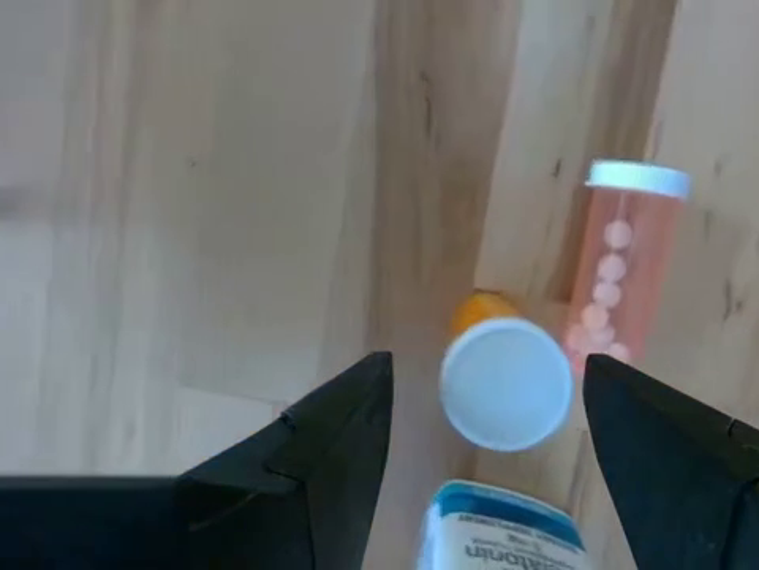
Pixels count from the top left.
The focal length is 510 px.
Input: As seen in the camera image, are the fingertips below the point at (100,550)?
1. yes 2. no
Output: 2. no
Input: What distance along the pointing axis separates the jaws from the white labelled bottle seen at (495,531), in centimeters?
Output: 1.7 centimeters.
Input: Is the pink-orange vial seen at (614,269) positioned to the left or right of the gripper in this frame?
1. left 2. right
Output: 2. right
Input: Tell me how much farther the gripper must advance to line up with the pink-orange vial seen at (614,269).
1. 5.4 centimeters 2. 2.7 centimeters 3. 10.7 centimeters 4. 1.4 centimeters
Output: 1. 5.4 centimeters
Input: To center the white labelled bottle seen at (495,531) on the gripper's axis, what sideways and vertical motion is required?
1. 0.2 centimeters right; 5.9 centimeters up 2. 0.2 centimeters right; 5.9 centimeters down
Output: 2. 0.2 centimeters right; 5.9 centimeters down
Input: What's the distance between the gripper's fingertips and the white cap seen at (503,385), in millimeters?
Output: 3 millimeters.
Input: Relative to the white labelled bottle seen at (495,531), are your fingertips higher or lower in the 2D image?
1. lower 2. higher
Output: 2. higher
